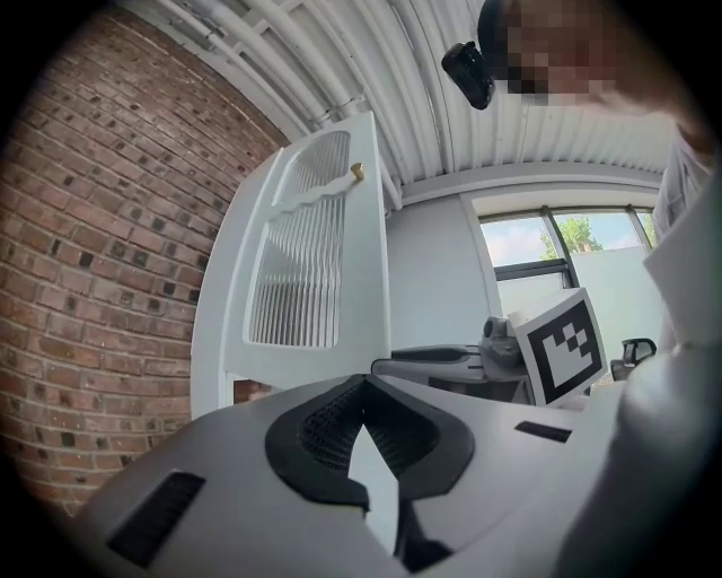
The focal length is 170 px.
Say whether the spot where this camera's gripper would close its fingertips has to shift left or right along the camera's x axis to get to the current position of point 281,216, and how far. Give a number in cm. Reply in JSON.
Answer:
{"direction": "left", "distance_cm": 15.5}

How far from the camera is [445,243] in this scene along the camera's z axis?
1.403 m

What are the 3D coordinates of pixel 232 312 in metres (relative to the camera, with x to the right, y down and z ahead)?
(-0.242, 0.043, 0.281)

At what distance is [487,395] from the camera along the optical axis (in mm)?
93

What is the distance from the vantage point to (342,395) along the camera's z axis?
0.080 m

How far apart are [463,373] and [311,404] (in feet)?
0.358

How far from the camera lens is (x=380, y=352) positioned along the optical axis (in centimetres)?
16.3

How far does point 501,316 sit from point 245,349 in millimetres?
1485

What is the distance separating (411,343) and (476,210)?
4.973ft

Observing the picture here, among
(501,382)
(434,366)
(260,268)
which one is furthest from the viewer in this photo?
(260,268)

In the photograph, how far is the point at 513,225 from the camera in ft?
4.554

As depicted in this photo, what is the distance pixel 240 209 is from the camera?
41.2 cm

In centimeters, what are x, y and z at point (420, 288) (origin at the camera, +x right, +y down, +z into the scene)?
(51.2, -0.9, 139.7)

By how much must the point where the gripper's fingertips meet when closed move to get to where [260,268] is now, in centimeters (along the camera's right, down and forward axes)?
(-18.7, -9.2, 17.0)

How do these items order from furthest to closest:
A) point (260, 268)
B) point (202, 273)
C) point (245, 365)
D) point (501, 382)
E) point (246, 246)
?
point (202, 273) → point (246, 246) → point (260, 268) → point (245, 365) → point (501, 382)

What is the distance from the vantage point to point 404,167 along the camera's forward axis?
4.759 ft

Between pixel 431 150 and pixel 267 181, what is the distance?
1.613 meters

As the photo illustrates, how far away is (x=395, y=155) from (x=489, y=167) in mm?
968

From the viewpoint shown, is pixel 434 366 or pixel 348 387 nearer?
pixel 348 387

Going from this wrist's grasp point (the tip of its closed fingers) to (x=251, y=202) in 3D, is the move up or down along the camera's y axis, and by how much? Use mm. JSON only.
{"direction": "up", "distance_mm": 287}

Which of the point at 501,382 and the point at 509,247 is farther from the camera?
the point at 509,247

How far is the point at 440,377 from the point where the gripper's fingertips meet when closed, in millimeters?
56

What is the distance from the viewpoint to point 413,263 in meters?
1.482

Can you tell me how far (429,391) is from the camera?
0.080 m

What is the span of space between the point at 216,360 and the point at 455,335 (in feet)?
4.532

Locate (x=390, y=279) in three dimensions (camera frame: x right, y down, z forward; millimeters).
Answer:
(284, -92, 1538)
